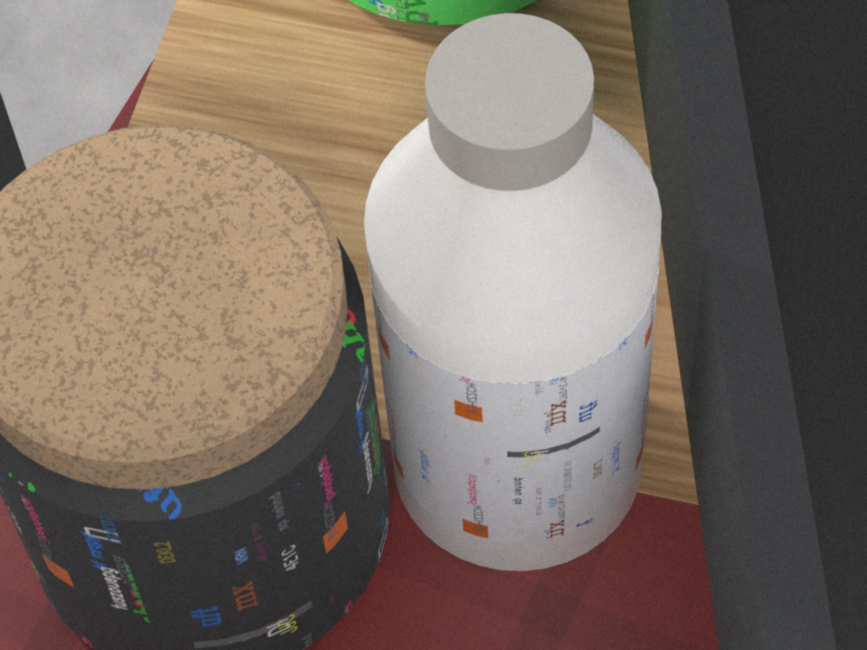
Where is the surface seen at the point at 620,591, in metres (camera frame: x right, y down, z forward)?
(0.042, 0.060, 0.524)

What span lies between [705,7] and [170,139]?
0.414 feet

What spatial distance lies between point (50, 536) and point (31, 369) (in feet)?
0.14

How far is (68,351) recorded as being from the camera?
439 millimetres

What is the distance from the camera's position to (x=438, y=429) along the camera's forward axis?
479 mm

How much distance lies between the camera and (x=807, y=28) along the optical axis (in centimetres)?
59.8

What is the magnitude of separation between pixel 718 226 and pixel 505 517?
0.08 m

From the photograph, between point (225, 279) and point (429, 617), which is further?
point (429, 617)

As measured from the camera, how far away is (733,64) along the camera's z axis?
504 millimetres

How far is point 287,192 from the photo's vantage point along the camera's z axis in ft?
1.49

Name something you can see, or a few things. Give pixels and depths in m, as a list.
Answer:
- jar (186,395): 0.433 m

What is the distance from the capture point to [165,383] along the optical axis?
434 millimetres

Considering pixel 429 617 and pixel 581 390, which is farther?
pixel 429 617

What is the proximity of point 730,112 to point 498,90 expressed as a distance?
9.7cm

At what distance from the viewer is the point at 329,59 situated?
603mm

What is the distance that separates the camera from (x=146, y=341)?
1.441ft

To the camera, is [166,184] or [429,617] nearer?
[166,184]

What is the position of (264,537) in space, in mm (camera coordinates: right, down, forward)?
(-33, 42, 461)
